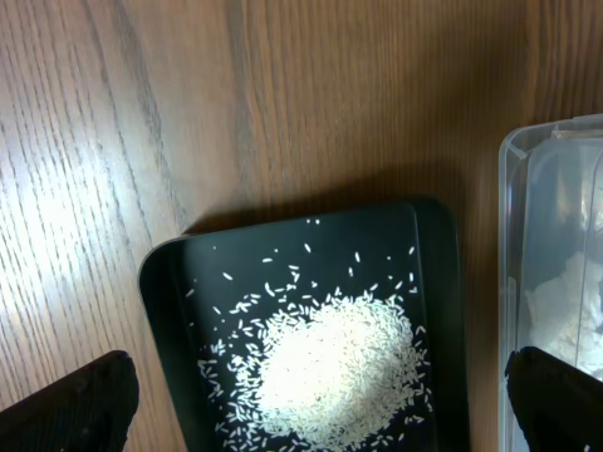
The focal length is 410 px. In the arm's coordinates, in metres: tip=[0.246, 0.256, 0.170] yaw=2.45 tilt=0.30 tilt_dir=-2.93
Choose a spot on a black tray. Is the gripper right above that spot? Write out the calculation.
Black tray: at (380, 231)
Where the gripper would land: (267, 216)
Error right in the picture ≈ 0.076 m
Error up in the picture ≈ -0.011 m
Picture right, in the arm's axes = (cos(yaw), sin(yaw)) = (cos(2.45), sin(2.45)) = (-0.770, 0.638)
Picture up, in the arm's axes = (-sin(yaw), cos(yaw)) = (-0.638, -0.770)
Move = error right * picture right + error up * picture up = 0.076 * (-0.770, 0.638) + (-0.011) * (-0.638, -0.770) = (-0.052, 0.057) m
Target = tip + move = (0.246, 0.256) + (-0.052, 0.057) = (0.194, 0.313) m
Length of the move = sqrt((-0.052)^2 + 0.057^2) = 0.077 m
Lined up (within 0.02 m)? 0.077 >= 0.02, so no
